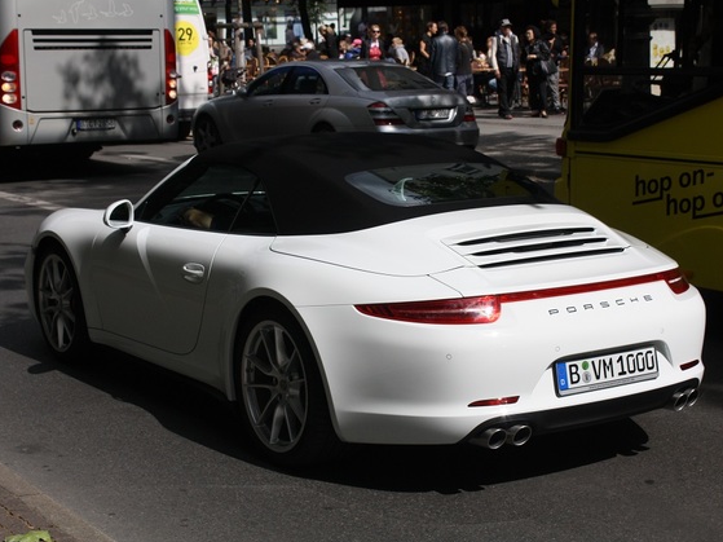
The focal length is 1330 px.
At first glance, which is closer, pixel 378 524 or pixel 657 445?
pixel 378 524

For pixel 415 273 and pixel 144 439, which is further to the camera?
pixel 144 439

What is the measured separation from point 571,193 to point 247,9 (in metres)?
36.1

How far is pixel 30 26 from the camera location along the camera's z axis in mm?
17526

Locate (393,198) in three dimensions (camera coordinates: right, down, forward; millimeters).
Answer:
(143, -320, 5890)

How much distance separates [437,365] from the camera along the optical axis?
5.05m

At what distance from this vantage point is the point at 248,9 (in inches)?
1753

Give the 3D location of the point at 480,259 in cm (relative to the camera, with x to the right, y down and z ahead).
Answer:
(48, -5, 539)

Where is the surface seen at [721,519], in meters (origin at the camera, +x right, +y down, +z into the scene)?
(1.37, 0.94, 5.06)

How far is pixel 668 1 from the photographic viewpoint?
8331mm

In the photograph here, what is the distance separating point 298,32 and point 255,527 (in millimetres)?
71469

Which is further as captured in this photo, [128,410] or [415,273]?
[128,410]

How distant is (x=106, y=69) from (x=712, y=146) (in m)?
12.0

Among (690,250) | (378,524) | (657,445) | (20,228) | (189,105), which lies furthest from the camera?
(189,105)

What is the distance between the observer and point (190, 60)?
968 inches

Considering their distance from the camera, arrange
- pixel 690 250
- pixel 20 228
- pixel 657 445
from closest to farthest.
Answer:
1. pixel 657 445
2. pixel 690 250
3. pixel 20 228

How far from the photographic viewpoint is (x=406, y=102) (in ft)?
59.5

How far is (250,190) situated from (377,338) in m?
1.37

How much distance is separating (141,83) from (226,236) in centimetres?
1302

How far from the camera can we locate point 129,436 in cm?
634

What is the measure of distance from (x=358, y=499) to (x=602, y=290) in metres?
1.29

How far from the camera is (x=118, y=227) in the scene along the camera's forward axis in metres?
6.81

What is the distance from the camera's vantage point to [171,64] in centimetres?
1902
